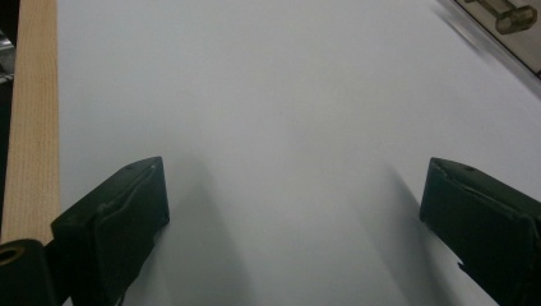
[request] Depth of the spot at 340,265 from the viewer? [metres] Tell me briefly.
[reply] In camera coordinates, the spot at 340,265 has a depth of 0.097 metres.
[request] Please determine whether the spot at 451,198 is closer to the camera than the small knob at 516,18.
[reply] Yes.
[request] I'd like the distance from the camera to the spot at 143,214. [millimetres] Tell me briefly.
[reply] From the lens, the spot at 143,214 is about 74 millimetres away.
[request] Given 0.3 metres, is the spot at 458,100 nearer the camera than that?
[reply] Yes.
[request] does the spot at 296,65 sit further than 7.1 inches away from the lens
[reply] No.
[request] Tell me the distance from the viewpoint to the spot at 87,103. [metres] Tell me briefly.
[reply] In this image, the depth of the spot at 87,103 is roughly 0.123 metres.
